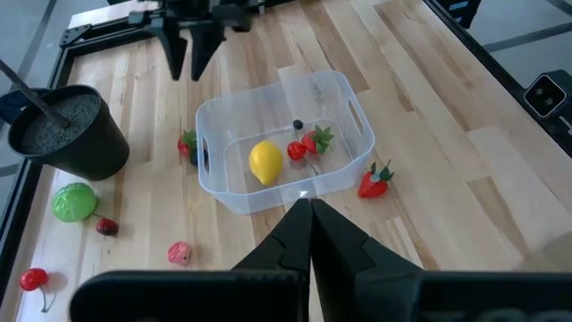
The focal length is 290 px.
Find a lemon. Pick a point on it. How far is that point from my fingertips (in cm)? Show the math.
Where the fingertips would meet: at (315, 214), depth ≈ 11.0 cm
Lemon: at (266, 161), depth ≈ 35.8 cm
Ahead = object depth − fingertip depth = 35.8 − 11.0 = 24.8 cm
Right of the fingertips ≈ -3.7 cm
Down from the fingertips ≈ -2.2 cm
Distance = √(ahead² + right² + down²) = √(24.8² + (-3.7)² + (-2.2)²) = 25.2 cm
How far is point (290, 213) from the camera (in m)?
0.091
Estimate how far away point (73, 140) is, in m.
0.352
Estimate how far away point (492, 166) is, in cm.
35.3
